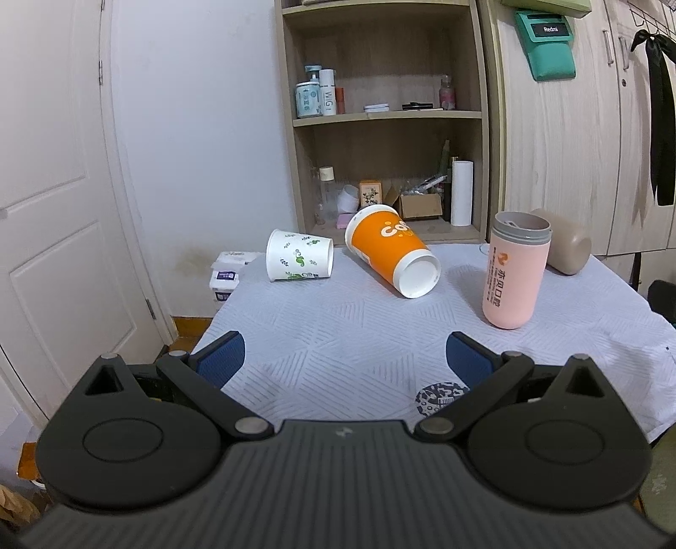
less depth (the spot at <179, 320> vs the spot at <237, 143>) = spot at <237, 143>
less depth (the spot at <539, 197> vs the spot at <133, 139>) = spot at <539, 197>
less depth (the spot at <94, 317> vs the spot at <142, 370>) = spot at <142, 370>
